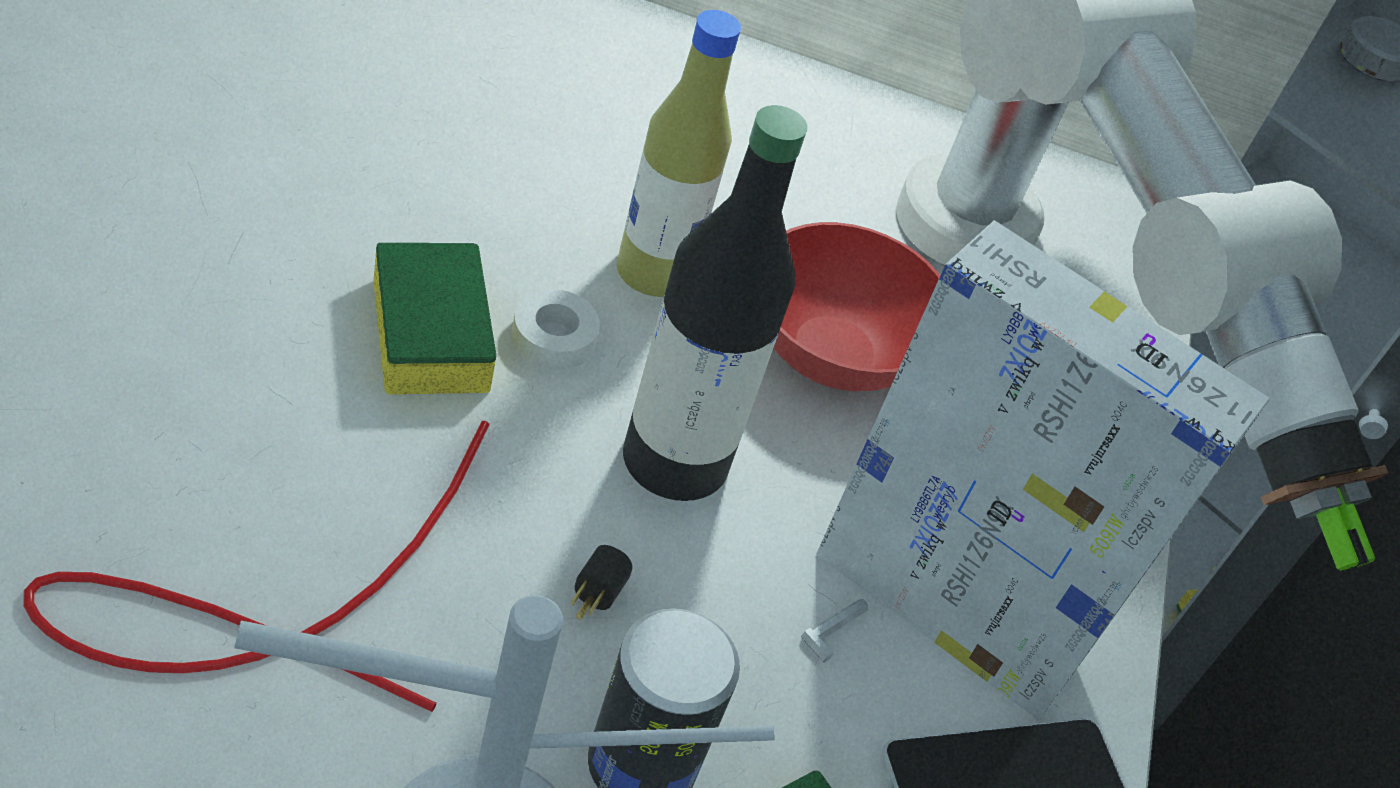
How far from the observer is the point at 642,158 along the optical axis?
1.151m

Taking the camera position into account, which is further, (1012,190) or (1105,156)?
(1105,156)

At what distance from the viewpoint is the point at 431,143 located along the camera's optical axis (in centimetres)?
128.1

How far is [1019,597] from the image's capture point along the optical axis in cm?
98.6

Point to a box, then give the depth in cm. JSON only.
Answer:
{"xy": [1030, 465], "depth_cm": 92.4}

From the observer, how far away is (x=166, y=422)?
1.047 m

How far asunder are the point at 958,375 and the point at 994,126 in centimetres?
37.9

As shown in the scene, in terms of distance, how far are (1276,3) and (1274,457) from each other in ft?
1.534

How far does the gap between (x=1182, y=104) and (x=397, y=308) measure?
553mm

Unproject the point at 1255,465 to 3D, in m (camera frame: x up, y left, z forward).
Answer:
(-0.095, -0.740, 2.137)

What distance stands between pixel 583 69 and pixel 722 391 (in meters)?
0.480

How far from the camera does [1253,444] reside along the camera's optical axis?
3.418 feet

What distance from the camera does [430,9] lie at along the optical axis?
1.396 m

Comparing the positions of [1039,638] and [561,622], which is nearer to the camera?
[561,622]

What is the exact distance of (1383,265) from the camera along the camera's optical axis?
206.1 cm

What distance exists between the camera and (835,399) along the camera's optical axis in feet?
3.895

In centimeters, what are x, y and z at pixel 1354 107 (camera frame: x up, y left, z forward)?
(32.5, -74.2, 181.8)

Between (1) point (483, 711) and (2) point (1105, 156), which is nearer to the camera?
(1) point (483, 711)
